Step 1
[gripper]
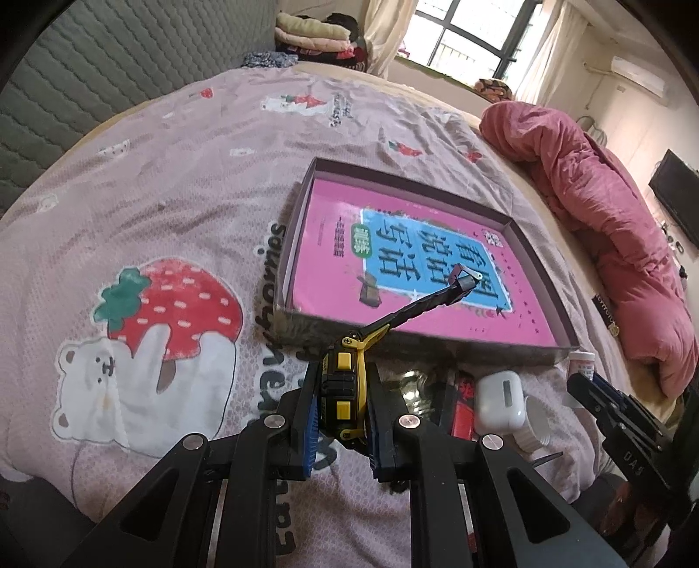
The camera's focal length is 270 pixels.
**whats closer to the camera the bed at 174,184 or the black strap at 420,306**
The black strap

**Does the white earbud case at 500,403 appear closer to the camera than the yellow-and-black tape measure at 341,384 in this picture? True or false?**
False

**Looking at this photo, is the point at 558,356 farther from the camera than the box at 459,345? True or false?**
True

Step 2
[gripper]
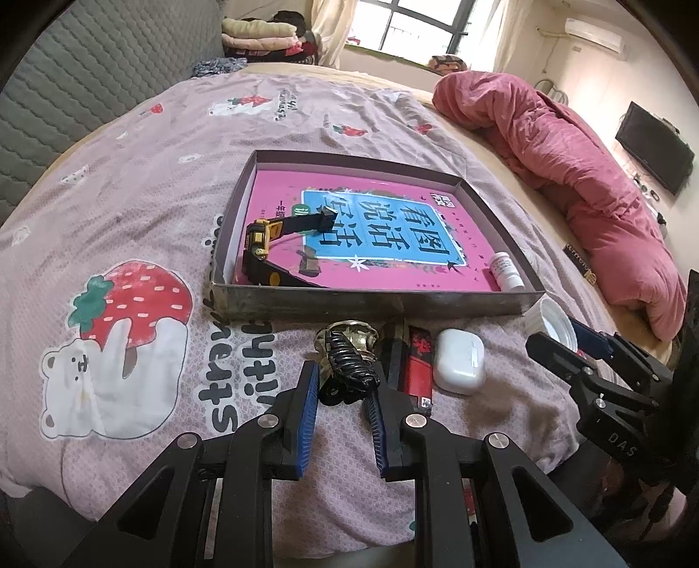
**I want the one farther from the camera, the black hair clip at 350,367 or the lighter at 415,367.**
The lighter

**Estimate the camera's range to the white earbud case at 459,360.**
Approx. 18.8 cm

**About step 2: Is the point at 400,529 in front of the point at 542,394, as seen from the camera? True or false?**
True

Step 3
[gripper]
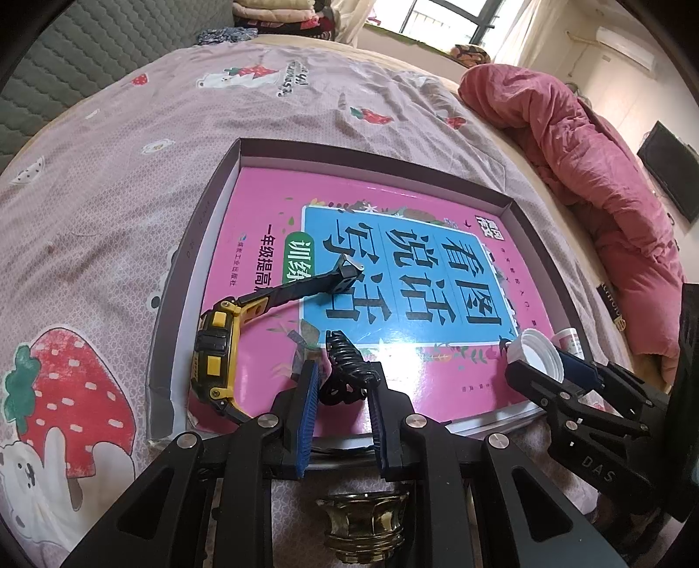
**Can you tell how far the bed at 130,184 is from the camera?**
Approx. 16.1 cm

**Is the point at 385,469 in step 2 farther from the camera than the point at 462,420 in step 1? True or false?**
False

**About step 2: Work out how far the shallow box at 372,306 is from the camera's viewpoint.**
Approx. 19.1 cm

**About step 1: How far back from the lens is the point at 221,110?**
Approx. 37.9 cm

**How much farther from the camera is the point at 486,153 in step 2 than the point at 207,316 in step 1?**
50.6 cm

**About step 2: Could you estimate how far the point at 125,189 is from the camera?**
Approx. 22.9 cm

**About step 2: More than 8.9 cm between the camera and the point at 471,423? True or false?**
True

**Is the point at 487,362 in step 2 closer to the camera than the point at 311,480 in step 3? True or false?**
False

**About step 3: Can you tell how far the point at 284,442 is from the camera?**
Approx. 7.2 cm

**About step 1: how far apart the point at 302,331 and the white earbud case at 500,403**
Approx. 15.7 cm

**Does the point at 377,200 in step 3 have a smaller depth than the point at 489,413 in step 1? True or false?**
False

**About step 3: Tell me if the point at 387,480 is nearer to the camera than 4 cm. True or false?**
False

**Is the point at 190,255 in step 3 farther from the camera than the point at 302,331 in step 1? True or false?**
False

